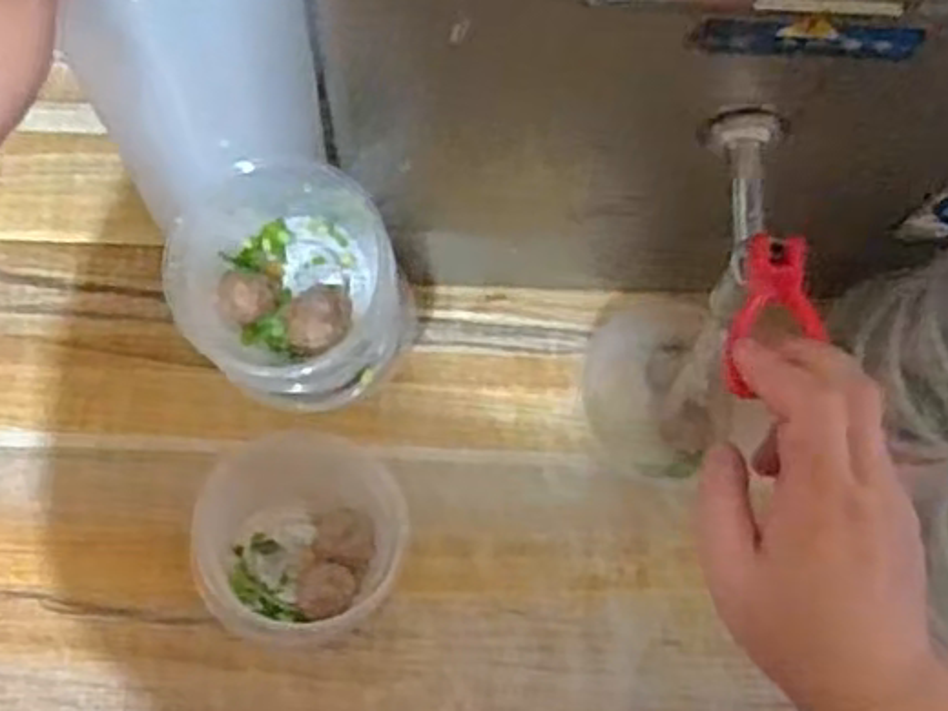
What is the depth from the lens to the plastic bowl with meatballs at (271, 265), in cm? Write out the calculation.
Opposite edges: (163, 288), (410, 288)
True size across the line of sight ≈ 13.4 cm
Size in pixels = 410 − 163 = 247 px
Focal length ≈ 1110 px
Depth = focal length × true size ÷ size in pixels = 1110 × 13.4 ÷ 247 = 60.2 cm
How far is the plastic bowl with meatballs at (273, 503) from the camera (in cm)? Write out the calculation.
Opposite edges: (190, 538), (408, 538)
True size across the line of sight ≈ 12.5 cm
Size in pixels = 408 − 190 = 218 px
Depth = focal length × true size ÷ size in pixels = 1110 × 12.5 ÷ 218 = 63.6 cm
